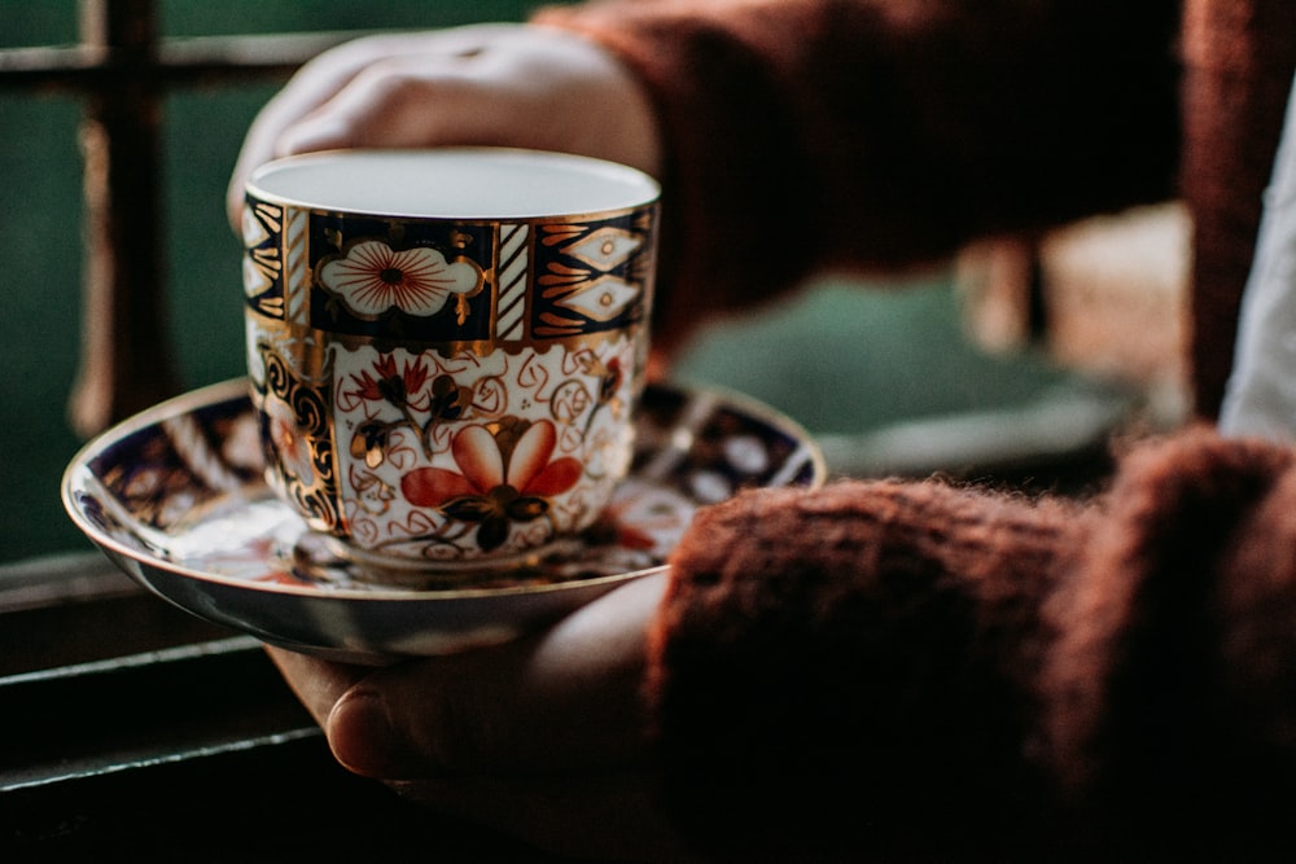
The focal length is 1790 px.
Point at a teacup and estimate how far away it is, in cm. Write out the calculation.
Position in the image: (446, 346)
Endpoints: (415, 571), (473, 148)
Apparent span = √((473 - 415)² + (571 - 148)²) = 427 px
Physical span ≈ 7.5 cm
Distance from the camera = focal length × physical span / apparent span = 1790 × 7.5 / 427 = 31.4 cm
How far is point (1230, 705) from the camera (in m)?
0.252
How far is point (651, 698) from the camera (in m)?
0.275
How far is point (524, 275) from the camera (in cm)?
30.5
